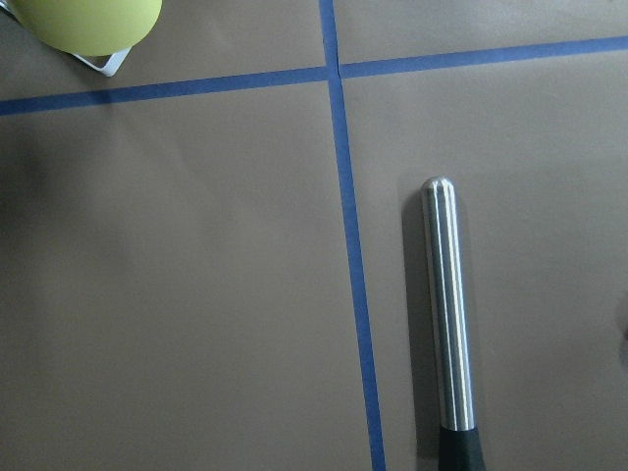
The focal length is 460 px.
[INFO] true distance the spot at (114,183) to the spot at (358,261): 178mm
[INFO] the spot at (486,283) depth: 331mm
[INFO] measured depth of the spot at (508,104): 326mm
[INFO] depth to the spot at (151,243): 317mm
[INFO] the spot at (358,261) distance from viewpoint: 325mm
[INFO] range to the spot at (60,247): 314mm
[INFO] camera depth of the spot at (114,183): 314mm
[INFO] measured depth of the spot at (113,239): 316mm
